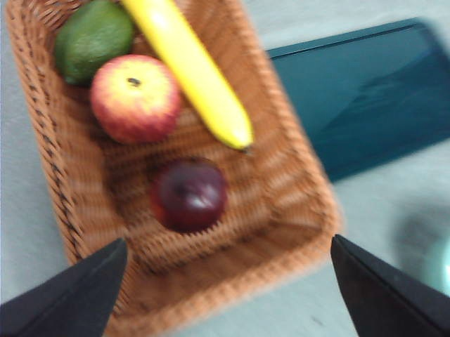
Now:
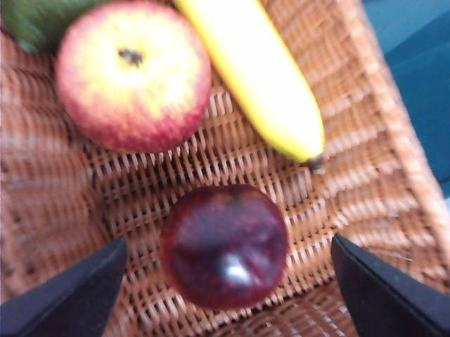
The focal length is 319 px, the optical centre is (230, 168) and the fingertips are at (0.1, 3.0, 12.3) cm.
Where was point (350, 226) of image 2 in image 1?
[274, 195]
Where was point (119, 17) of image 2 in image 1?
[127, 62]
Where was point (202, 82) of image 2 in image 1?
[175, 97]
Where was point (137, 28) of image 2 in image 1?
[137, 68]
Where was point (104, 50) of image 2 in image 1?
[119, 79]
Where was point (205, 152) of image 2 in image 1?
[178, 148]
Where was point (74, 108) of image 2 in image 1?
[101, 109]
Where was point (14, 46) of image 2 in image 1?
[62, 81]
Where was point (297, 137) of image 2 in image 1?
[232, 132]
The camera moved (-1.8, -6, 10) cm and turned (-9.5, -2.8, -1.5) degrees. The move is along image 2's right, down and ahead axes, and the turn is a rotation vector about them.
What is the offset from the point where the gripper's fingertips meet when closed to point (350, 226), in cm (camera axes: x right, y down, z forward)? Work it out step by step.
Match in image 1: (274, 195)
Lens distortion: small
Corrected for the turn = (274, 195) rotated by (9.5, 2.8, 1.5) degrees = (290, 143)
Parallax in y = 143 - 226 = -83 px
Pixels from centre = 143 - 168 = -25 px
Depth = (focal length · move down - pixels from centre · move ahead) / parallax = (319 · (-6) - (-25) · 10) / (-83) = (-1914 - (-250)) / (-83) = -1664 / (-83) = 20.0 cm
Right of the camera = (x - centre x) · depth / focal length = (350 - 230) · 20.0 / 319 = 7.5 cm
Down from the camera = (y - centre y) · depth / focal length = (226 - 168) · 20.0 / 319 = 3.6 cm
Offset = (right, down, depth) - fingertips = (7.5, 3.6, 20.0) - (0.1, 3.0, 12.3) = (7.4, 0.6, 7.7) cm
If I closed now, would that point be between the fingertips? no
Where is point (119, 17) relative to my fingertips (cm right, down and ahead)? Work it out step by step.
Match in image 1: (127, 62)
Lens distortion: small
Corrected for the turn = (127, 62) rotated by (9.5, 2.8, 1.5) degrees = (141, -1)
Parallax in x = 141 - 119 = 22 px
Pixels from centre = 141 - 230 = -89 px
Depth = (focal length · move right - pixels from centre · move ahead) / parallax = (319 · (-1.8) - (-89) · 10) / 22 = (-574.2 - (-890)) / 22 = 315.8 / 22 = 14.4 cm
Right of the camera = (x - centre x) · depth / focal length = (119 - 230) · 14.4 / 319 = -5.0 cm
Down from the camera = (y - centre y) · depth / focal length = (17 - 168) · 14.4 / 319 = -6.8 cm
Offset = (right, down, depth) - fingertips = (-5.0, -6.8, 14.4) - (0.1, 3.0, 12.3) = (-5.1, -9.8, 2.1) cm
If I closed now, would that point be between the fingertips? no
